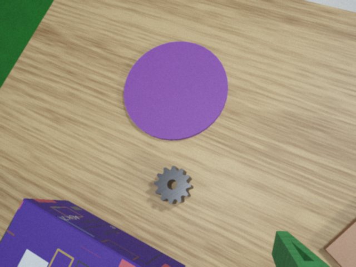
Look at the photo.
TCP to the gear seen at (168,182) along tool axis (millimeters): 92
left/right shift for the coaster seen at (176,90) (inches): right by 0.7
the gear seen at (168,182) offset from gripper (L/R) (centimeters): right by 1.1
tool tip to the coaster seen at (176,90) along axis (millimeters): 144
